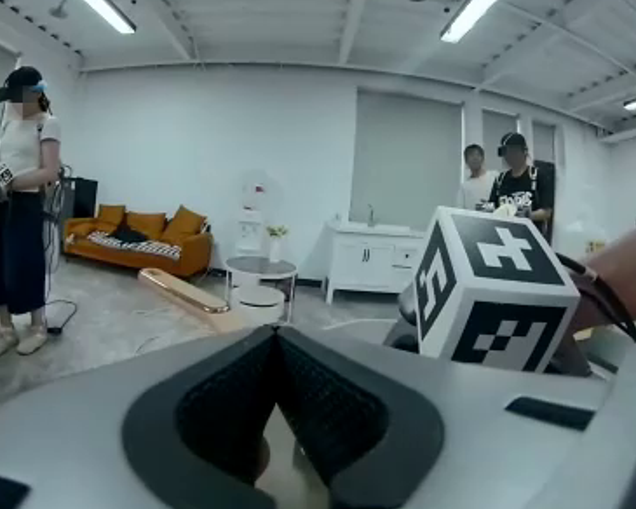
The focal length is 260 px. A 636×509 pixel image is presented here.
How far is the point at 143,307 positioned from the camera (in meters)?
1.961

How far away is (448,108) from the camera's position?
3.033 m

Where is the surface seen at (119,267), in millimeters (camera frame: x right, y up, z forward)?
(-2273, -246, 2571)

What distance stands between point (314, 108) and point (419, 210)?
1.811m

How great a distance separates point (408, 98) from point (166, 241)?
3.447m

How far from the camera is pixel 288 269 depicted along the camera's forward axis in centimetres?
213.9

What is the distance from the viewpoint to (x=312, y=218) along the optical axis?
3.041m

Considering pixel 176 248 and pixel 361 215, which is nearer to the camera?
pixel 176 248

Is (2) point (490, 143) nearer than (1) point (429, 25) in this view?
No

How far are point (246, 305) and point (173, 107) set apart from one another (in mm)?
2593

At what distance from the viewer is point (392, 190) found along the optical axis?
3157mm

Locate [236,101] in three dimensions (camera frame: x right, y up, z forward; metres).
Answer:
(-0.956, 1.807, 2.669)

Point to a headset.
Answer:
(20,82)

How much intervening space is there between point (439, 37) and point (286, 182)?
215.9 centimetres

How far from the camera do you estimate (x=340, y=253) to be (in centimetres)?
265.4

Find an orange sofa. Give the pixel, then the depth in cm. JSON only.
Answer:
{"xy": [138, 239], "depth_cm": 250.1}

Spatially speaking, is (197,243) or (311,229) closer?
(197,243)

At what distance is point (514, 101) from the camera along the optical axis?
3018 mm

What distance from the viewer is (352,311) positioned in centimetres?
260.6
